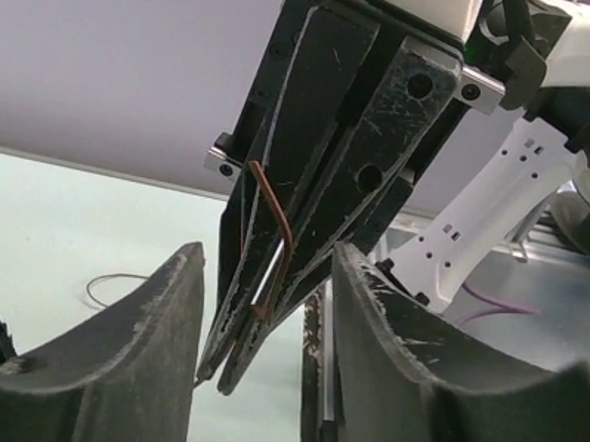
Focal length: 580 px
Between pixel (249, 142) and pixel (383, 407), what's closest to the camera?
Pixel (383, 407)
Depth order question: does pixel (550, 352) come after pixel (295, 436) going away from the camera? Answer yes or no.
Yes
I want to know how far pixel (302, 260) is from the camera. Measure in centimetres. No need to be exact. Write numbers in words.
Nineteen centimetres
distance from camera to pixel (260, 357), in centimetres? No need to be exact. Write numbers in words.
Sixty-four centimetres
